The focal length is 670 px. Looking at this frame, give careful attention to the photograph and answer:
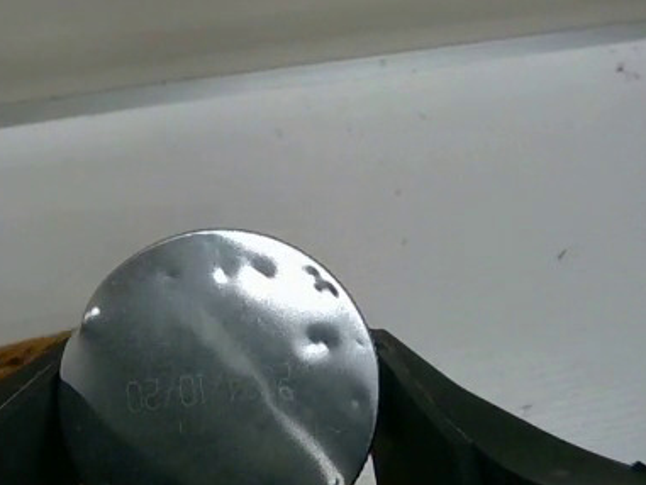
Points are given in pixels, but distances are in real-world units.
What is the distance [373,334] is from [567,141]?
1.051 feet

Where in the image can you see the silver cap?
[221,389]

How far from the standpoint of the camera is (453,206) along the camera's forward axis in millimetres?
395

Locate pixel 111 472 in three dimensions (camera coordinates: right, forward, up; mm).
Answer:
(-36, 111, -40)

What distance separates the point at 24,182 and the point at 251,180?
0.141m

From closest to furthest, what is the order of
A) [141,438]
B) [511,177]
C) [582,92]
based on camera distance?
[141,438] < [511,177] < [582,92]

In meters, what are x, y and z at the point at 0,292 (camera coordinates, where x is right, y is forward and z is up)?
(-0.184, 0.362, -0.028)

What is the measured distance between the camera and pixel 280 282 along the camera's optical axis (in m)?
0.122

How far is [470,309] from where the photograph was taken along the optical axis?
36.7 cm

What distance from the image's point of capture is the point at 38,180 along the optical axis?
396 mm

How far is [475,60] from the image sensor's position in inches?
17.55

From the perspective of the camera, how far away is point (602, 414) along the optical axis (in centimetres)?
34.5

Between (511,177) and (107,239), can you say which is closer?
(107,239)

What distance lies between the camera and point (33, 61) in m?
0.411

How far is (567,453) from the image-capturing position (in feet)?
0.271

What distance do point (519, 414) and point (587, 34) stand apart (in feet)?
0.849

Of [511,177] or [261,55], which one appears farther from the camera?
[261,55]

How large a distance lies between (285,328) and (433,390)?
0.093 feet
